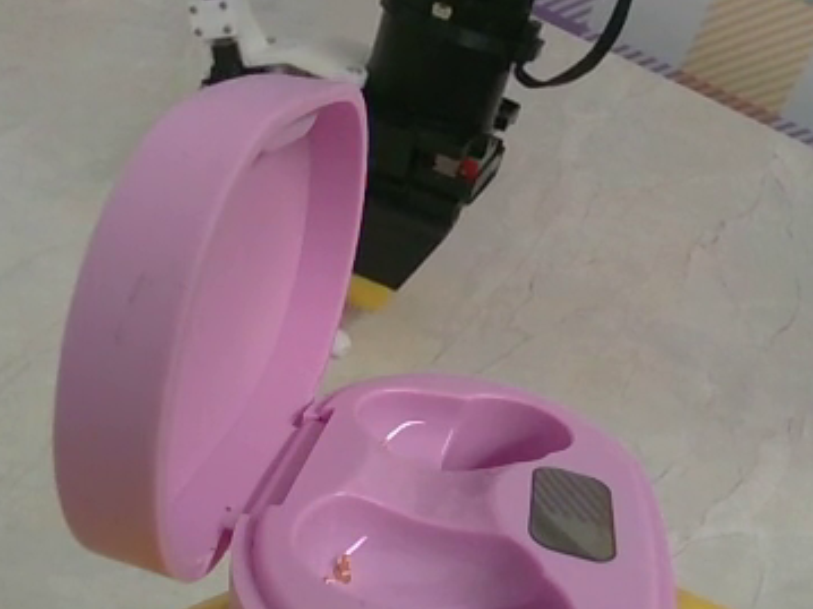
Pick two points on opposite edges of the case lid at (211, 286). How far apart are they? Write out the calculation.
Physical size ≈ 5.0 cm
Opposite edges: (131, 561), (274, 75)
Size in the image = √((274 − 131)² + (561 − 75)²) = 507 px
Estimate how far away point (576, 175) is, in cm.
55.4
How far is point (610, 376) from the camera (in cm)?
43.0
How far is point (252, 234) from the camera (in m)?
0.107
